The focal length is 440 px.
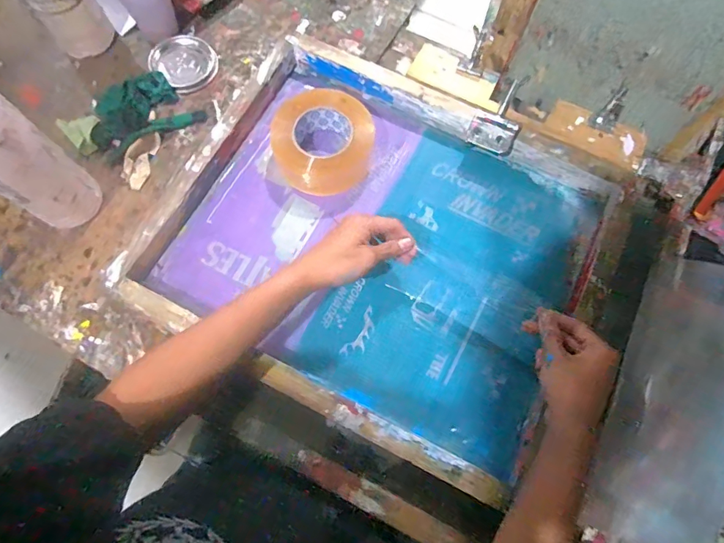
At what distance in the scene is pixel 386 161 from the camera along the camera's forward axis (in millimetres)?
620

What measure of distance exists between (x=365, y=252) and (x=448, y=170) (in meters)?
0.221

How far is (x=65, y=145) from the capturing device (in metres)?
0.645

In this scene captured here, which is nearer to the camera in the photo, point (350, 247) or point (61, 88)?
point (350, 247)

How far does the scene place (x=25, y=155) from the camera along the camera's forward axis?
471 mm

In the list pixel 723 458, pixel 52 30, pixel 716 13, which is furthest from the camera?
pixel 52 30

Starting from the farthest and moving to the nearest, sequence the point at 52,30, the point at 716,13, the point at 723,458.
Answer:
1. the point at 52,30
2. the point at 716,13
3. the point at 723,458

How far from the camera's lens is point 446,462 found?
0.467 m

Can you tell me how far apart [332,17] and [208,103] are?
0.246 m

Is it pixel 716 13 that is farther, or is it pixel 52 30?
pixel 52 30

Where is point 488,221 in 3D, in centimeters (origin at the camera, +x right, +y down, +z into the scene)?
(17.1, -6.7, 58.7)

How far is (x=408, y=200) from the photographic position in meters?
0.599

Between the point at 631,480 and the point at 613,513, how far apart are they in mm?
41

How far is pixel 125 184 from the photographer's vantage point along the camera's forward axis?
0.598m

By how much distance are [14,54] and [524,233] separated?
31.43 inches

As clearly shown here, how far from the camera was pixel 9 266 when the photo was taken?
0.580m

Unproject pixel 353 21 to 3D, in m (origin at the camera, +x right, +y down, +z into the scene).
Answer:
(-0.013, -0.399, 0.697)

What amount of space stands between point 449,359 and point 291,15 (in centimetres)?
58.0

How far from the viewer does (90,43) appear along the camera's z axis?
641 millimetres

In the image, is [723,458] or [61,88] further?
[61,88]

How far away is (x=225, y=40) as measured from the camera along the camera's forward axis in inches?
26.45

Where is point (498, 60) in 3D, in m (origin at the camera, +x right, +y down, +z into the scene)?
(0.228, -0.352, 0.731)

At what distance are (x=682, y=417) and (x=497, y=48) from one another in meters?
0.593
